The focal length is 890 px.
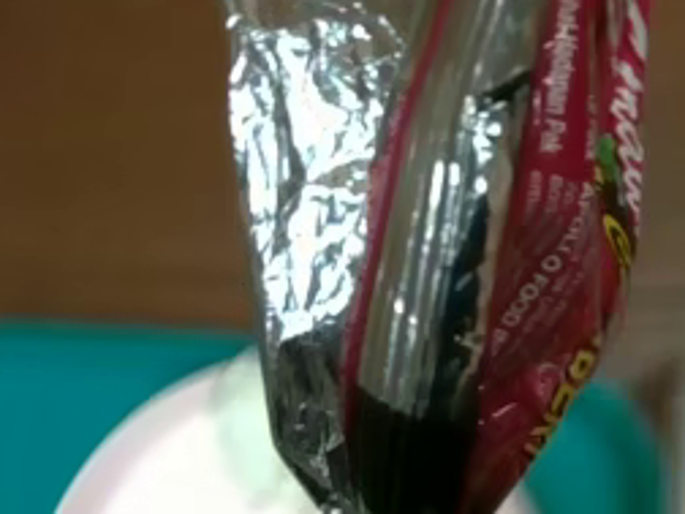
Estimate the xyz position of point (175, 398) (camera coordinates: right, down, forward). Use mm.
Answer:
(-60, 51, 323)

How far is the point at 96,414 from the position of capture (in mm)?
352

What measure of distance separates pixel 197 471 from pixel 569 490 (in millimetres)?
134

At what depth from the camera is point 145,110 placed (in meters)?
0.393

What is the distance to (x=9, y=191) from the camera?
395 mm

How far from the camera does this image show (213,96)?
38.8 cm

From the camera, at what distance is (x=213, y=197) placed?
1.227 feet

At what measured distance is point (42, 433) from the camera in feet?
1.160

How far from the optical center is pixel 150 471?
0.323 m

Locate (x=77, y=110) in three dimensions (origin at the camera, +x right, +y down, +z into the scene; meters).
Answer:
(-0.117, -0.065, 0.400)

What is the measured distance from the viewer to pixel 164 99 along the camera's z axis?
1.290 feet

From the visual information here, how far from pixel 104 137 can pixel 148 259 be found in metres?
0.062

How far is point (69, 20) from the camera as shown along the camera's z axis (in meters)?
0.416

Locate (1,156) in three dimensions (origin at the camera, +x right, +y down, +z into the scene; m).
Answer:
(-0.150, -0.044, 0.402)

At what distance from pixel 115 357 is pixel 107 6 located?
16.7cm

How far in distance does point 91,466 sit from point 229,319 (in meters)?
0.076

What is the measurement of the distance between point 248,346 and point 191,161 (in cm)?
9.1
